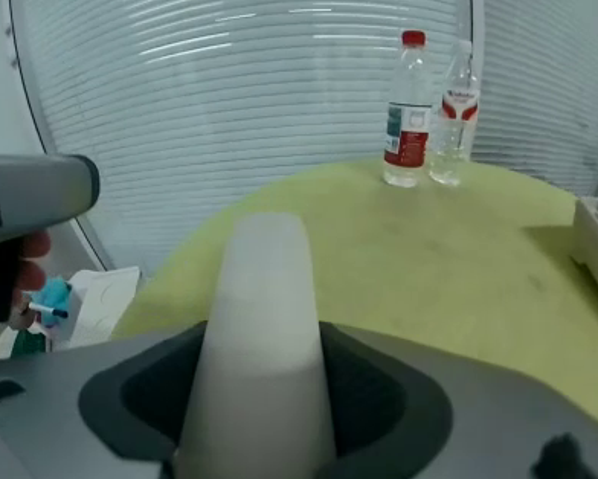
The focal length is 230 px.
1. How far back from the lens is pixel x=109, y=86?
~34 centimeters
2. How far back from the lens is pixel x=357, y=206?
~32 centimeters
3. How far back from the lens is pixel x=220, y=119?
~44 centimeters
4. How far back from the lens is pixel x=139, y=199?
~53 centimeters
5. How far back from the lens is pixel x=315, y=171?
~42 centimeters
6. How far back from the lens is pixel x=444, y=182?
~37 centimeters
